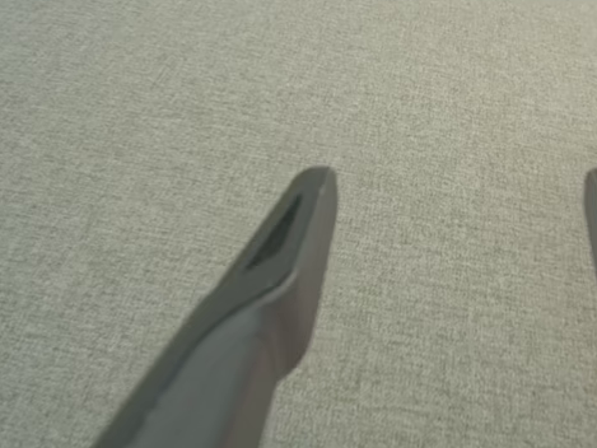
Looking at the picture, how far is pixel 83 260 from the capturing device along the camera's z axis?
0.687 ft

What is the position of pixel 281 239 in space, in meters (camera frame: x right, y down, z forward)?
(-0.002, 0.002, 0.094)

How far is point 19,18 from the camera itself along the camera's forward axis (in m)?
0.291

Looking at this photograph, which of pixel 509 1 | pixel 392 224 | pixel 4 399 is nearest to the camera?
pixel 4 399

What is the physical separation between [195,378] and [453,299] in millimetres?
141

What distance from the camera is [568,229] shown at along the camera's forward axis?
8.58 inches

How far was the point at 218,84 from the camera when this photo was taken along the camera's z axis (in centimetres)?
26.2

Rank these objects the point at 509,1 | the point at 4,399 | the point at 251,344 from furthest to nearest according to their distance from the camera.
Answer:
the point at 509,1
the point at 4,399
the point at 251,344

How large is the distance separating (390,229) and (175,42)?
13.5 centimetres

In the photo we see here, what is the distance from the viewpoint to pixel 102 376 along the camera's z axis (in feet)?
0.619

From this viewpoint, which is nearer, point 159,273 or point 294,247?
point 294,247

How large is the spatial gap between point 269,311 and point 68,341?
0.130m

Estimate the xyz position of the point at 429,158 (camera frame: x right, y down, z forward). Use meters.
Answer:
(0.051, -0.026, 0.238)

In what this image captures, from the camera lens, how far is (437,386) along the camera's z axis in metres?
0.184

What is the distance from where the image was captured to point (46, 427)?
18.2 cm

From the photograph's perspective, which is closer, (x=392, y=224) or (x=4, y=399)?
(x=4, y=399)

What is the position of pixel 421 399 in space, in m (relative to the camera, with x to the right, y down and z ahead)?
(0.036, 0.051, 0.182)

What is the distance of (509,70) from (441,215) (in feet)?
0.349

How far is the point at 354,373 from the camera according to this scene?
0.187 meters

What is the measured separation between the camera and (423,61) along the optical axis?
282 mm

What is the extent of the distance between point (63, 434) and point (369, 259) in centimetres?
9.7

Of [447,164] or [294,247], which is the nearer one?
[294,247]
